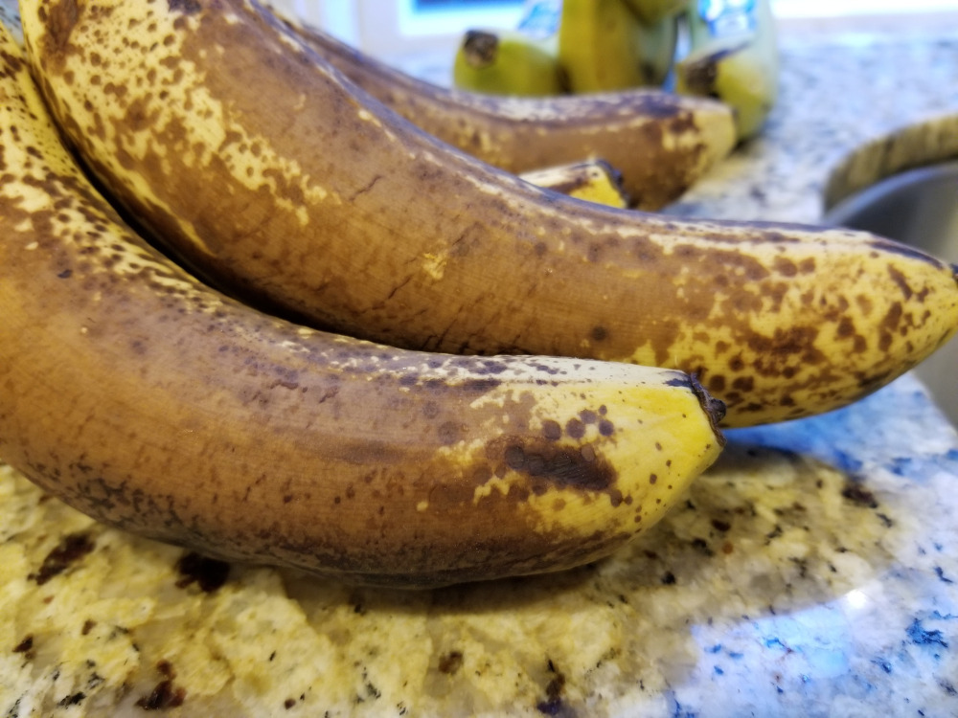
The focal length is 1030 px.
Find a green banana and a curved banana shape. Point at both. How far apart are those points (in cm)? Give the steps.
Green banana: at (506, 65), depth: about 40.6 cm
Curved banana shape: at (555, 125), depth: about 33.2 cm
Offset in the image plane: about 4.3 cm
Depth offset = 40.6 - 33.2 = 7.4 cm
Distance = sqrt(offset in the image plane^2 + depth offset^2) = sqrt(4.3^2 + 7.4^2) = 8.6 cm
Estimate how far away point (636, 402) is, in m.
0.223
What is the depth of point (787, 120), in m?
0.434
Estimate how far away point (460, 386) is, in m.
0.223
